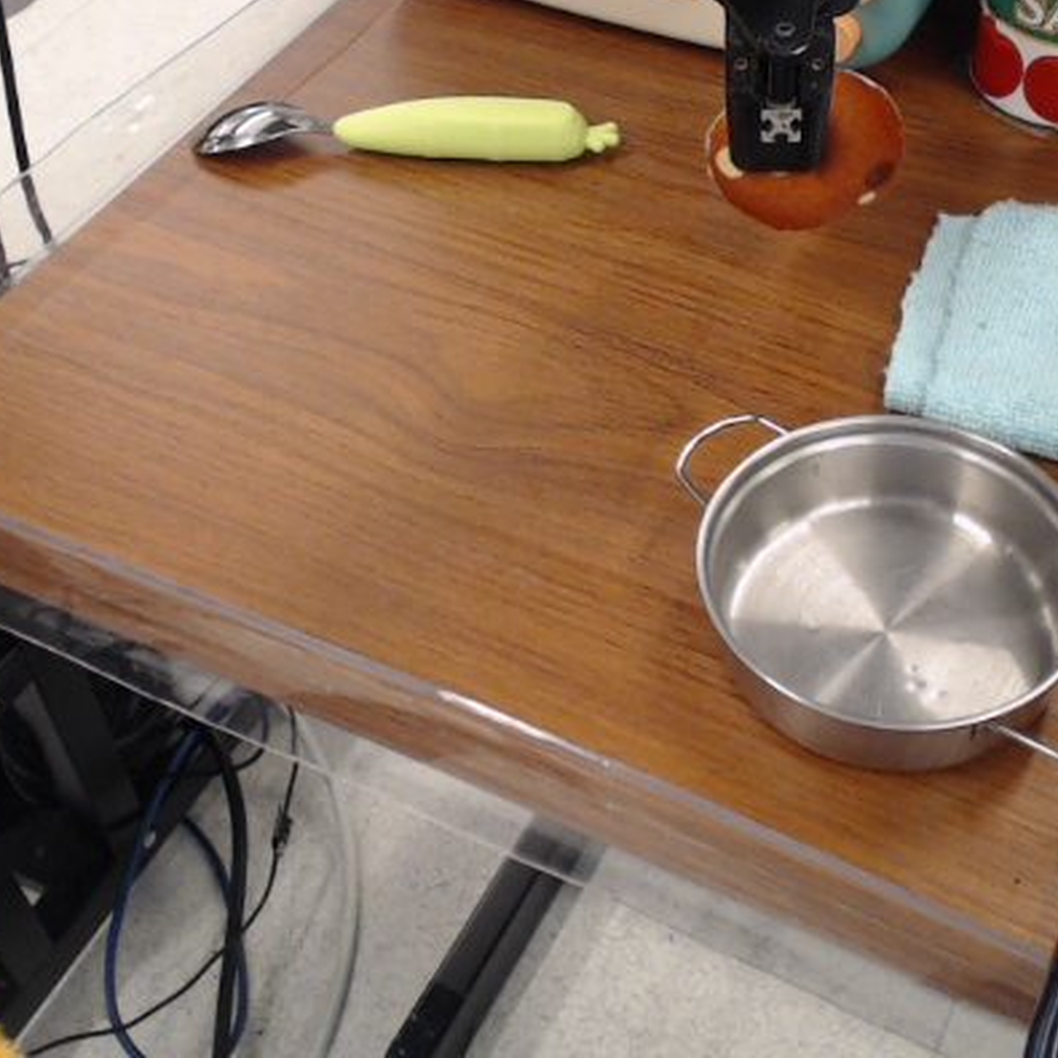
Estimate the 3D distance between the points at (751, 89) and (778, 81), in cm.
2.9
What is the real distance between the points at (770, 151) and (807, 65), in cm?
3.6
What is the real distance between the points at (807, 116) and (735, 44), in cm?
3.6
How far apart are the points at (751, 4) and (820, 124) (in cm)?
4.5
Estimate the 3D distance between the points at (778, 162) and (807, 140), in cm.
1.1
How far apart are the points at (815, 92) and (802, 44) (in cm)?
3.7
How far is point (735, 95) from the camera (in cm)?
43.5
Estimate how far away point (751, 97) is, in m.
0.435
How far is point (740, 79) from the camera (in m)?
0.431
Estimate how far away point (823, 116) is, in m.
0.440
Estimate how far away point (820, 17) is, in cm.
45.9
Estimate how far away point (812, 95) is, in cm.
43.4
